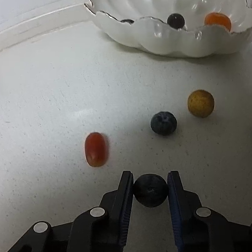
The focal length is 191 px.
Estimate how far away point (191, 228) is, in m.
0.069
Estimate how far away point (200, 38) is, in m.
0.174
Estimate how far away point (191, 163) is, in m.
0.149
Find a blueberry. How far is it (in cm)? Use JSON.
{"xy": [150, 190], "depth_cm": 11.1}
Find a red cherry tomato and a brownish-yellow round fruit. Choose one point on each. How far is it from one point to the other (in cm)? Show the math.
Red cherry tomato: pixel (97, 149), depth ~ 14.5 cm
Brownish-yellow round fruit: pixel (200, 102), depth ~ 16.5 cm
Gap in the image plane ~ 9.5 cm
Depth gap = 16.5 - 14.5 = 2.0 cm
Total distance = sqrt(gap in the image plane**2 + depth gap**2) = sqrt(9.5**2 + 2.0**2) = 9.7 cm
